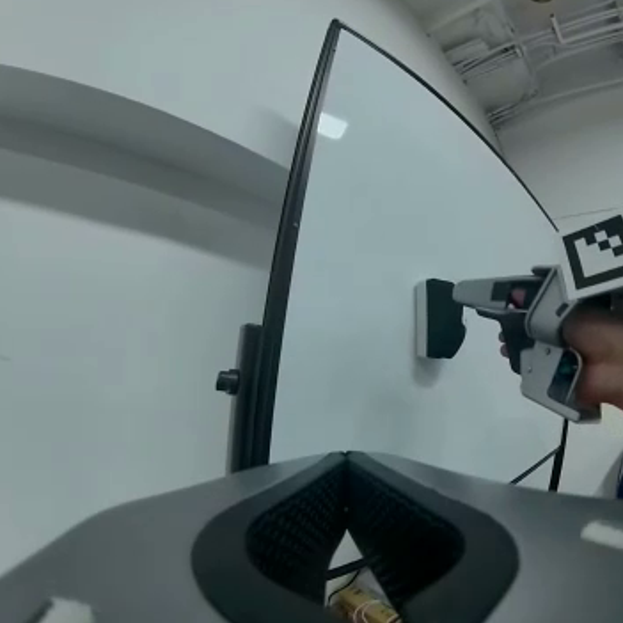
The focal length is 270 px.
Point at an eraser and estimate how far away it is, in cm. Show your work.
Pixel: (442, 320)
Edges: (438, 279), (441, 358)
Size in pixels = √((441 − 438)² + (358 − 279)²) = 79 px
Real size ≈ 11.4 cm
Distance = focal length × real size / size in pixels = 270 × 11.4 / 79 = 39.0 cm
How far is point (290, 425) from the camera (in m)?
0.268
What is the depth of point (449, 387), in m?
0.426
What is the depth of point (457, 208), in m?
0.473
